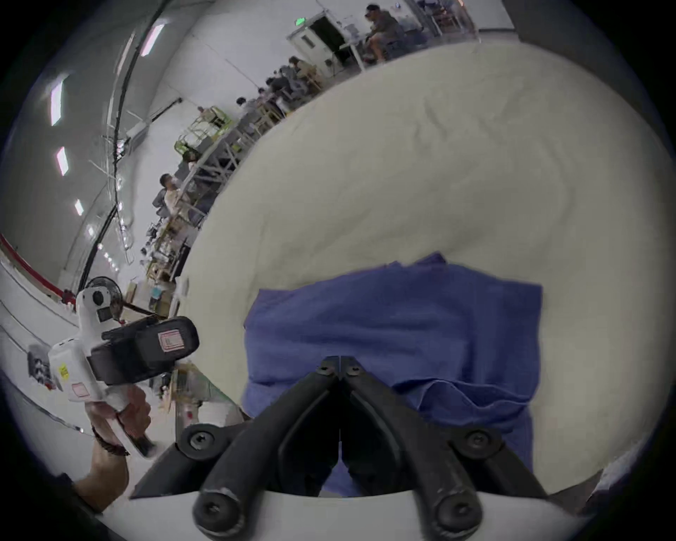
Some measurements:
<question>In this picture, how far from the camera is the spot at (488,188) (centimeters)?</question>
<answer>16.6 cm.</answer>
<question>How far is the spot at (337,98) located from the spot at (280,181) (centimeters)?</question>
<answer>51.6 cm.</answer>
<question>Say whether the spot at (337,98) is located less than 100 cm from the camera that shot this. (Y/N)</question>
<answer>Y.</answer>
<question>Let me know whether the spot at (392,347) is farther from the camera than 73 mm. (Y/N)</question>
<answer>Y.</answer>
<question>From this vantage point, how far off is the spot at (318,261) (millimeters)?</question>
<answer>265 mm.</answer>
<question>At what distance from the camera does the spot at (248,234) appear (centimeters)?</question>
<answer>45.3 cm.</answer>
